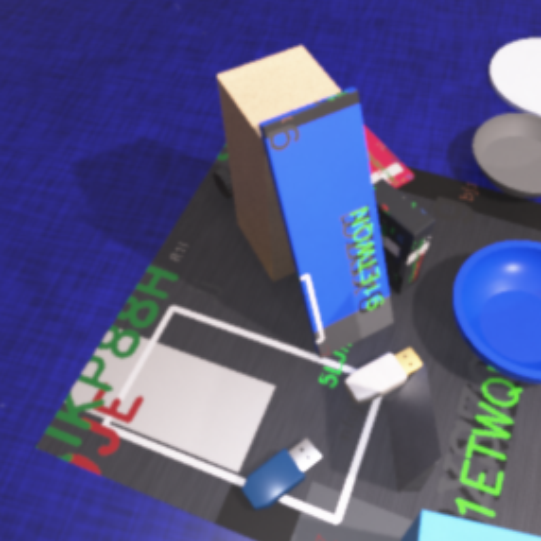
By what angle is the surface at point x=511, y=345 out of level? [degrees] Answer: 1°
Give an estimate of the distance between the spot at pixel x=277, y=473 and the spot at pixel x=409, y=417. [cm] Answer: 7 cm
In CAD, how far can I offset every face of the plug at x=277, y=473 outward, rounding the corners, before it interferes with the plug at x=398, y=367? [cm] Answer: 3 cm
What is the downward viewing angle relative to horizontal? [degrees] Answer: 57°
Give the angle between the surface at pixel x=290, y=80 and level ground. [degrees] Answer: 0°
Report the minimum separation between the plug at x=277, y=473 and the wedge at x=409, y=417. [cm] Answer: 4 cm
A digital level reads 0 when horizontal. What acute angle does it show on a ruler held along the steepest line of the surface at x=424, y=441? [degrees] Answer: 79°
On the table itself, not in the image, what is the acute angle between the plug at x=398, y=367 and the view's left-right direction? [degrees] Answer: 28°
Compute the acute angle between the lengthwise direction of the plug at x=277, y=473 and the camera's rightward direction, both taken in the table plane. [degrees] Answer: 36°
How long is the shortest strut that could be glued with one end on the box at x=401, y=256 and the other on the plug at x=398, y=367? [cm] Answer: 4 cm
